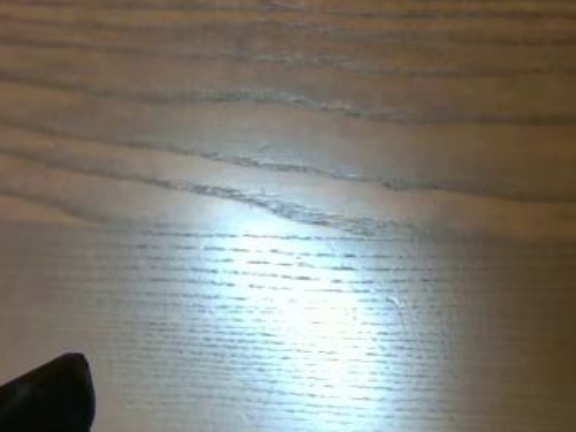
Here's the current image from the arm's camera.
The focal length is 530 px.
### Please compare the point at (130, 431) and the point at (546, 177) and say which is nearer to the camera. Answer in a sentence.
The nearer to the camera, of the point at (130, 431) and the point at (546, 177), is the point at (546, 177).

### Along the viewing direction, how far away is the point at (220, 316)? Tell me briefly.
The scene depth at the point at (220, 316) is 9.2 in.

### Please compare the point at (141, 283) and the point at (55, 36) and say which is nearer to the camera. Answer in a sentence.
Out of the point at (141, 283) and the point at (55, 36), closest to the camera is the point at (55, 36).

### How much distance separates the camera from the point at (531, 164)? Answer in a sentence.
In this image, the depth of the point at (531, 164) is roughly 7.2 in.

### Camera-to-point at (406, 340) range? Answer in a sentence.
From where the picture was taken, the point at (406, 340) is about 8.8 in away.

